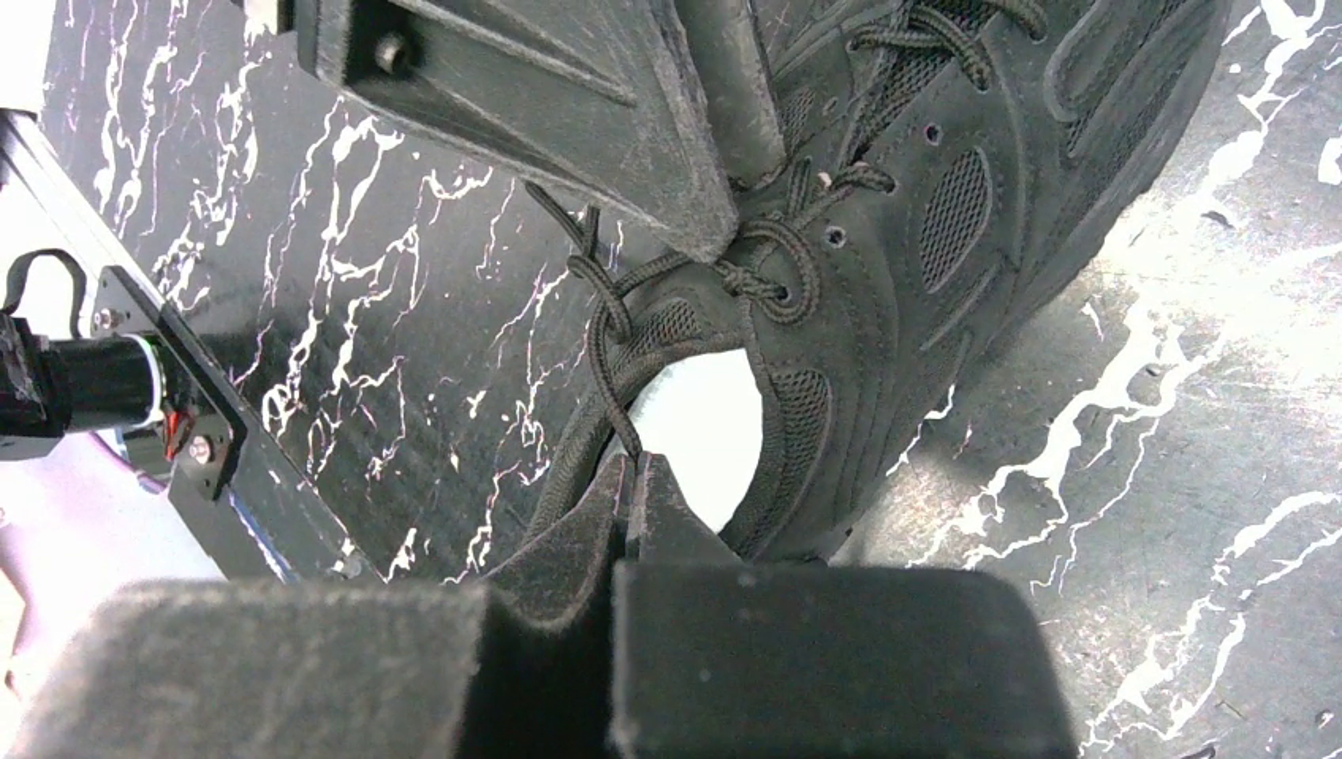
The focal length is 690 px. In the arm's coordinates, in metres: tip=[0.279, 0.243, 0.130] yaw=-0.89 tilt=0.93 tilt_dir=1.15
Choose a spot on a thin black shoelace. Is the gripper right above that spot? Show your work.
Thin black shoelace: at (924, 30)
Spot straight below the gripper: (812, 414)
Error right in the image ≈ 0.052 m
Error up in the image ≈ 0.094 m
Image right, in the arm's axes = (cos(yaw), sin(yaw)) = (cos(-0.89), sin(-0.89)) = (0.629, -0.777)
Image up, in the arm's axes = (-sin(yaw), cos(yaw)) = (0.777, 0.629)
Move = error right × image right + error up × image up = 0.052 × (0.629, -0.777) + 0.094 × (0.777, 0.629) = (0.106, 0.019) m
Goal = tip + move = (0.279, 0.243) + (0.106, 0.019) = (0.385, 0.262) m
Distance to move = √(0.106² + 0.019²) = 0.108 m
Lined up (within 0.02 m)? 0.108 ≥ 0.02, so no
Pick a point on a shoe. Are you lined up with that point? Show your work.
Shoe: at (985, 114)
Spot straight below the gripper: (812, 414)
Error right in the image ≈ 0.064 m
Error up in the image ≈ 0.076 m
Image right, in the arm's axes = (cos(yaw), sin(yaw)) = (cos(-0.89), sin(-0.89)) = (0.629, -0.777)
Image up, in the arm's axes = (-sin(yaw), cos(yaw)) = (0.777, 0.629)
Move = error right × image right + error up × image up = 0.064 × (0.629, -0.777) + 0.076 × (0.777, 0.629) = (0.099, -0.002) m
Goal = tip + move = (0.279, 0.243) + (0.099, -0.002) = (0.378, 0.241) m
Distance to move = √(0.099² + (-0.002)²) = 0.099 m
Lined up (within 0.02 m)? 0.099 ≥ 0.02, so no
